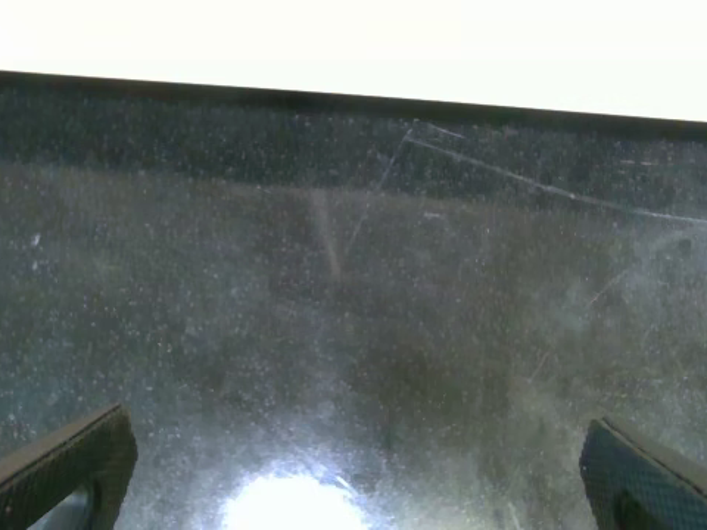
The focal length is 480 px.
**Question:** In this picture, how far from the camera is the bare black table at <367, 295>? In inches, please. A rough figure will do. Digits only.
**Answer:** 15

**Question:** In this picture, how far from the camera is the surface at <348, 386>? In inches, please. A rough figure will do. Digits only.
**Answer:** 14

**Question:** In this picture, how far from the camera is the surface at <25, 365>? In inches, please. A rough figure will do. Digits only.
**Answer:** 15

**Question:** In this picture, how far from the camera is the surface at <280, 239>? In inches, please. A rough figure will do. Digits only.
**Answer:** 16

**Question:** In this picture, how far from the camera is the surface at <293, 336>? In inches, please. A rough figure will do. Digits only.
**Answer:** 15

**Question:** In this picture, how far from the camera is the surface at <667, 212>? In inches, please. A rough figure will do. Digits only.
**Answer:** 15

